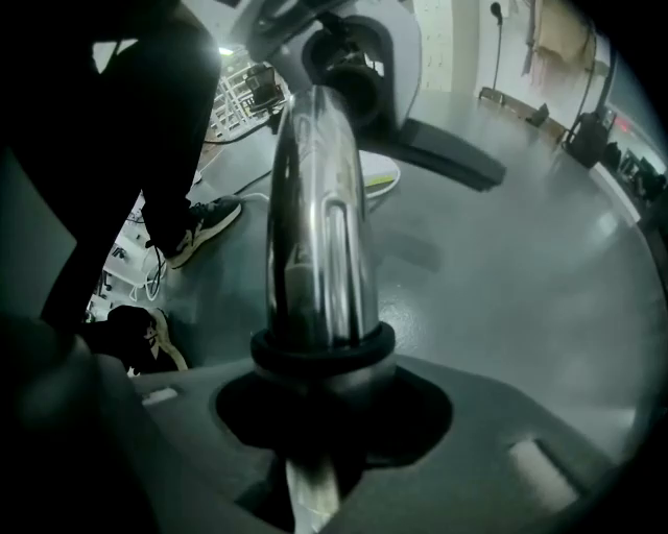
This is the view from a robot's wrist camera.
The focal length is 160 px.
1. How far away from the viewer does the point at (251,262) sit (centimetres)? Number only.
32.2
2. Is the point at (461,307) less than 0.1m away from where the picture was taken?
no
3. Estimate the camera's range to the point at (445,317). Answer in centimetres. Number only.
20.0
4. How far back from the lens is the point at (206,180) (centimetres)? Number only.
72.5
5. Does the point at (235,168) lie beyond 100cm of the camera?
no
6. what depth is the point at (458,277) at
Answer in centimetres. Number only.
21.6
